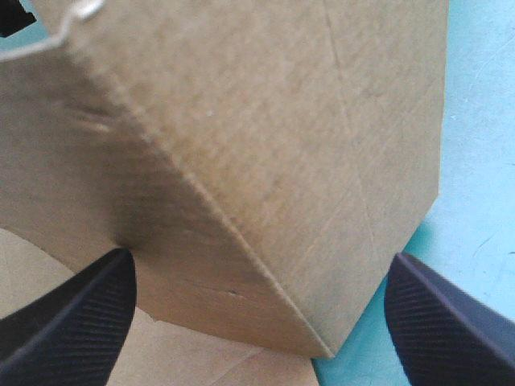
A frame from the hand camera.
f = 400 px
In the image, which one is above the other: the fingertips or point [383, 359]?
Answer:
the fingertips
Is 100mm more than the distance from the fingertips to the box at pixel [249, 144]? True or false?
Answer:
true
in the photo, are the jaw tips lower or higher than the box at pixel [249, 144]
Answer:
lower
